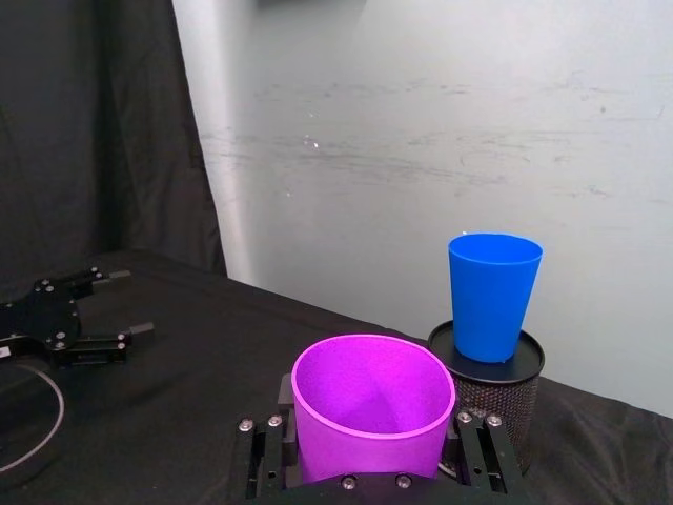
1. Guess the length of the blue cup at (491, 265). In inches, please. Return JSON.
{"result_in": 3.8}
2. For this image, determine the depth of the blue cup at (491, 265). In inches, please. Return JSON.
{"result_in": 10.3}
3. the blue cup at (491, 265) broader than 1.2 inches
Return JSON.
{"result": true}
